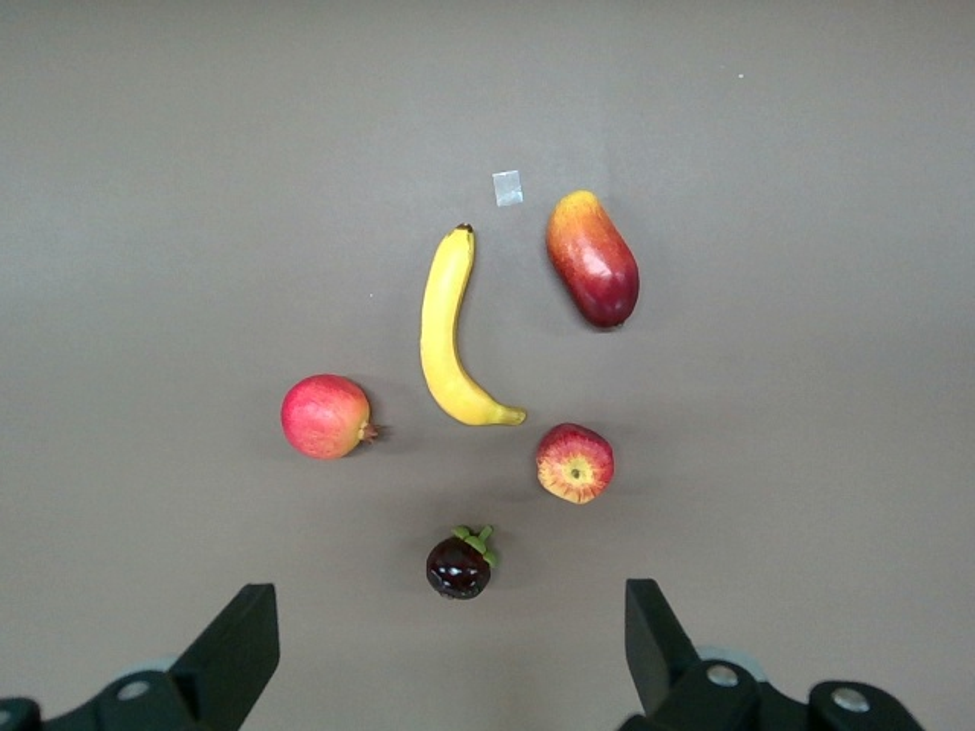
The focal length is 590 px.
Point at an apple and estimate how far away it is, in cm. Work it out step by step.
Location: (573, 457)
Edge pixels: (538, 445), (609, 480)
Size in pixels = sqrt((609 - 538)**2 + (480 - 445)**2) = 79 px
Real size ~ 6.9 cm
Distance from the camera = focal length * real size / size in pixels = 590 * 6.9 / 79 = 51.5 cm
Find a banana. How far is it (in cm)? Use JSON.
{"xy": [459, 395], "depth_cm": 53.6}
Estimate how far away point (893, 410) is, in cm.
55.1
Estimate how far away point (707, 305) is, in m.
0.548
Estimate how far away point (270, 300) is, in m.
0.566
